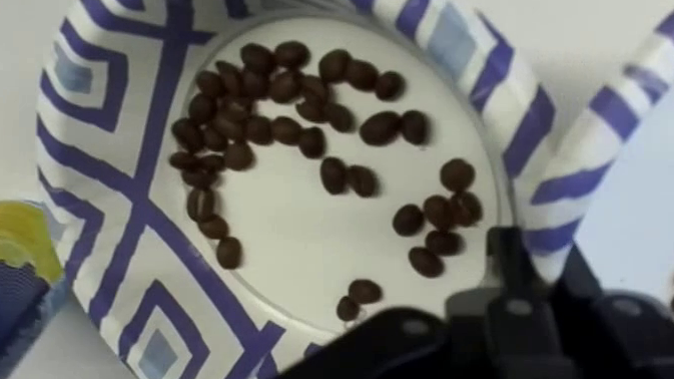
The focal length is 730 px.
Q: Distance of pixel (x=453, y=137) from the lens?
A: 19.7 cm
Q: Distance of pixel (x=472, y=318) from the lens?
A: 13.1 cm
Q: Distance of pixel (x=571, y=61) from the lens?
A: 28.9 cm
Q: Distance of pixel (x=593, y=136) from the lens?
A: 13.1 cm
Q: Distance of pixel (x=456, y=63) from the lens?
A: 14.6 cm
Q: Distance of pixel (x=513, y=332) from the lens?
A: 11.8 cm
